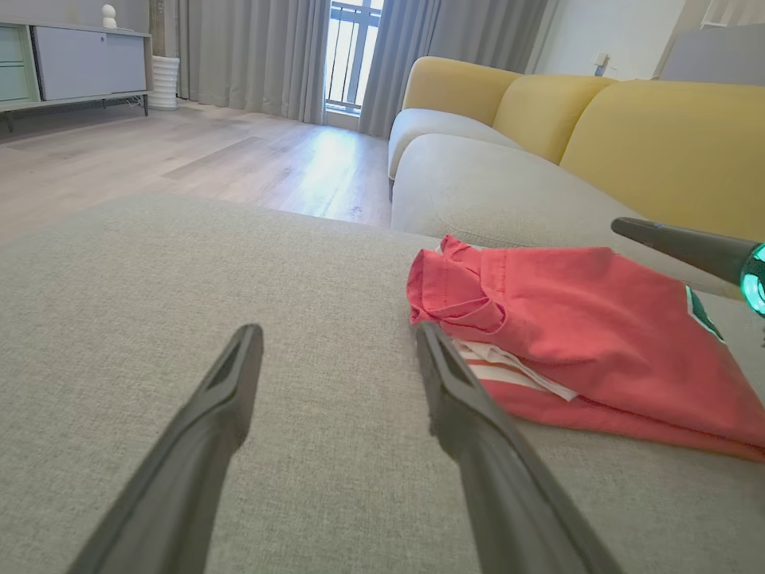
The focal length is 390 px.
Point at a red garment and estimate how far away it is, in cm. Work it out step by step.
Location: (572, 308)
Endpoints: (412, 307), (736, 364)
Apparent span = sqrt((736 - 412)^2 + (364 - 307)^2) = 329 px
Physical span: about 20.0 cm
Distance = focal length * physical span / apparent span = 390 * 20.0 / 329 = 23.7 cm
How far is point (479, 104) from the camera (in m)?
2.49
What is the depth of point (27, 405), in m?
0.18
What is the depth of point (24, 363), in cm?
20.7
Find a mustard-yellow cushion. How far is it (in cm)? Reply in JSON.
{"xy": [544, 102], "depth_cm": 174.6}
